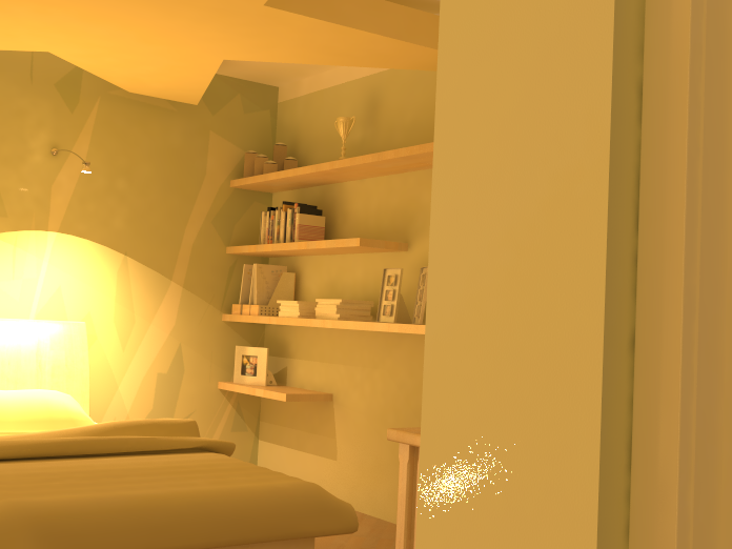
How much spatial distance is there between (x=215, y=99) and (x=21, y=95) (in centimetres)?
115

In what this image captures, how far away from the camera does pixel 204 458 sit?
356cm

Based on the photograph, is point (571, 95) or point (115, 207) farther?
point (115, 207)

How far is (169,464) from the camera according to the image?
133 inches

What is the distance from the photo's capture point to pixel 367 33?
380 centimetres

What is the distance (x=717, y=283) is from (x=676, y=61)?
29 cm

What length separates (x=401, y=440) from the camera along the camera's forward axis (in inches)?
89.2

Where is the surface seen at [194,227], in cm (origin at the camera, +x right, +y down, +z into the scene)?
(-101, -27, 540)

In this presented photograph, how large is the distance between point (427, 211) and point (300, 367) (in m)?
1.34

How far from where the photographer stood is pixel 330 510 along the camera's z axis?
3089 mm

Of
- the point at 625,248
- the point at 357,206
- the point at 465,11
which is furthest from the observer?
the point at 357,206

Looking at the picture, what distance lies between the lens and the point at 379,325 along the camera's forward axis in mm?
4309

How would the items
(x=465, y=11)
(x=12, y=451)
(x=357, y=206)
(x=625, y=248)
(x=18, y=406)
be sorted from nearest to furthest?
(x=625, y=248), (x=465, y=11), (x=12, y=451), (x=18, y=406), (x=357, y=206)

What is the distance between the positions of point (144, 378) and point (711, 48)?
4.43m

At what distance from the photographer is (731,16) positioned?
4.06ft

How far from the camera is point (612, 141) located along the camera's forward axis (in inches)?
47.4

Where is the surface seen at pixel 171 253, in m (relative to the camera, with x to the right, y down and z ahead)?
(-1.12, -0.12, 5.32)

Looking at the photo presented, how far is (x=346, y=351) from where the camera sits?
500cm

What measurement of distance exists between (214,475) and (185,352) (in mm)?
2266

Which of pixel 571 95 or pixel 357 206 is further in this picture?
pixel 357 206

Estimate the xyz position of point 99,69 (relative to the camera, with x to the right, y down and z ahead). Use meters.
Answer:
(-1.33, -1.02, 4.56)

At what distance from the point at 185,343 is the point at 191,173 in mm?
993

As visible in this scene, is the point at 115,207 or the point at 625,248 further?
the point at 115,207
